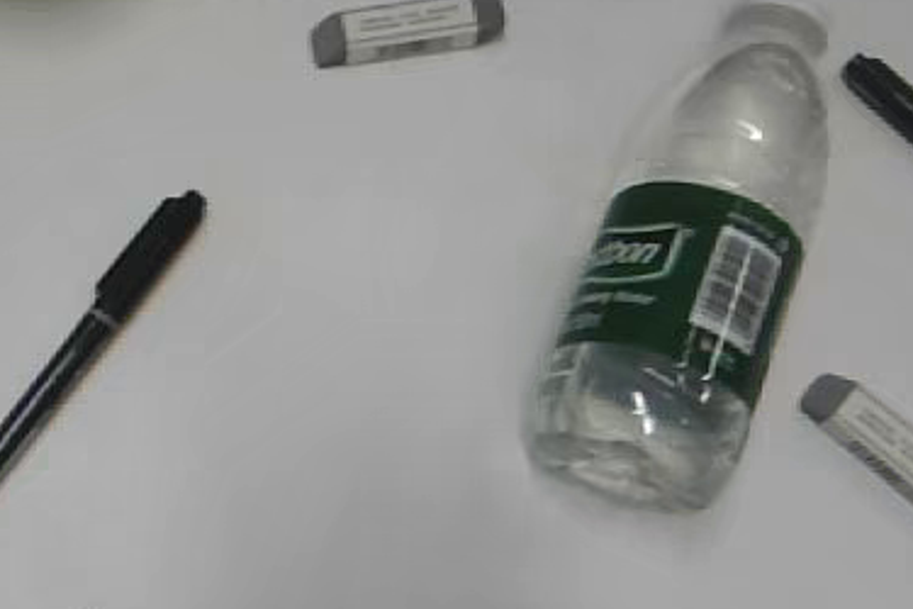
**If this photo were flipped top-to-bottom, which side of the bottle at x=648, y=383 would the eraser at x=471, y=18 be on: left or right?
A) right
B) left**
B

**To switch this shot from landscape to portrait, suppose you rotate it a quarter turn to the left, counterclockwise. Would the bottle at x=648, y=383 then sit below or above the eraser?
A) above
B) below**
A

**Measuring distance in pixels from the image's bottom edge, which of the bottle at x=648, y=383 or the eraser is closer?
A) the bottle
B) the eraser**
A

